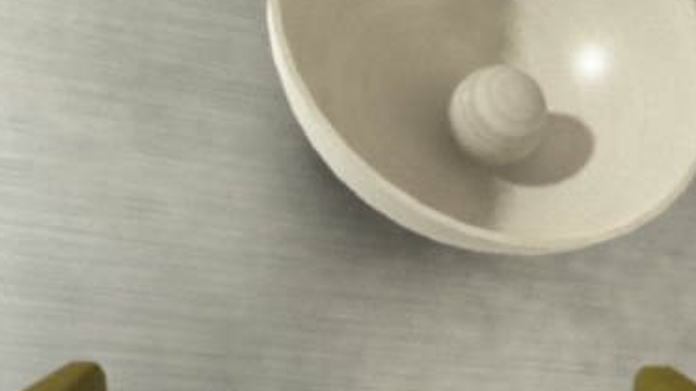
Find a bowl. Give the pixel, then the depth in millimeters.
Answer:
(468, 4), 316 millimeters

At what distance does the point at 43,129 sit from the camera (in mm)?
258

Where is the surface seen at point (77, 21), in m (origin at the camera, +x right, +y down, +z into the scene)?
(-0.114, -0.074, 0.277)

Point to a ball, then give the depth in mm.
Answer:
[497,114], 256 mm

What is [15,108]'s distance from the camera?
0.847 feet

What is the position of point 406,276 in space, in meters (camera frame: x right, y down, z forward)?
(0.025, 0.035, 0.270)

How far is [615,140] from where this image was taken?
282mm

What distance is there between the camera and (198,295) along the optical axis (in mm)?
248

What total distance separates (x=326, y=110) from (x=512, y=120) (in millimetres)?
77

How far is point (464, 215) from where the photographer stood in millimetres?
270

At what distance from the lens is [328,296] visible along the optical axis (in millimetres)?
259

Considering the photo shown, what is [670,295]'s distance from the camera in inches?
11.69

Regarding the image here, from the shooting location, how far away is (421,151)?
11.36 inches
